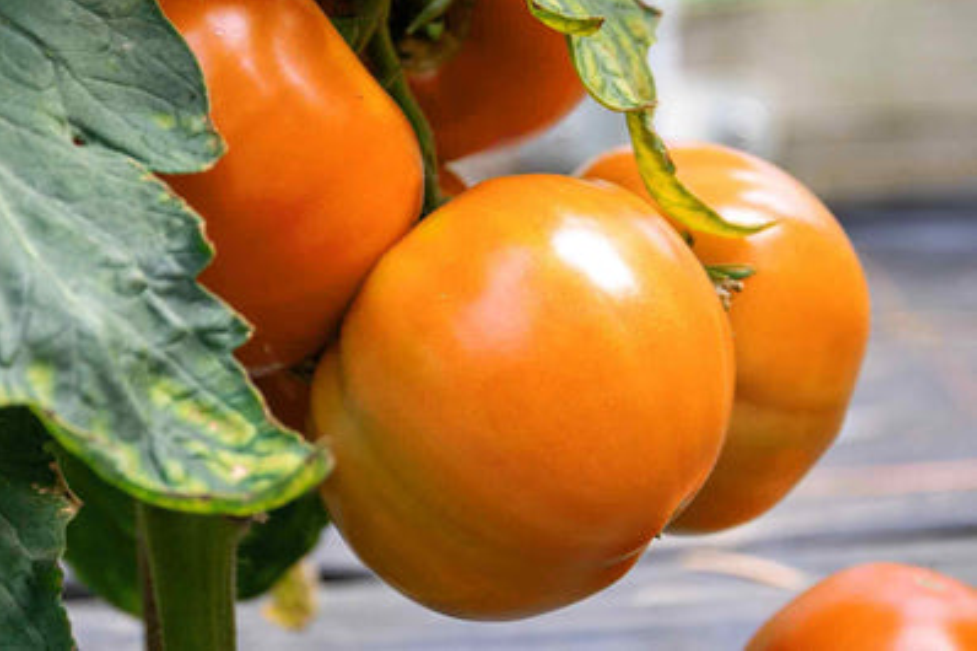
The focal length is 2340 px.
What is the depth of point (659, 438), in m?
0.404
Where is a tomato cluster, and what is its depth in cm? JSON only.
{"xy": [315, 183], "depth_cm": 40.8}
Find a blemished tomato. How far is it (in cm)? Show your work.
Position in the image: (521, 396)
Edges: (408, 593), (639, 200)
Size in the image = sqrt((639 - 408)^2 + (593 - 200)^2) = 456 px
Actual size: about 7.9 cm
Depth = focal length * actual size / size in the image = 2340 * 7.9 / 456 = 40.5 cm
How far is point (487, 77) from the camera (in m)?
0.477
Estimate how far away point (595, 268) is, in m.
0.409
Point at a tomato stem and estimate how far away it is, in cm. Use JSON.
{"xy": [379, 6], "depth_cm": 44.7}
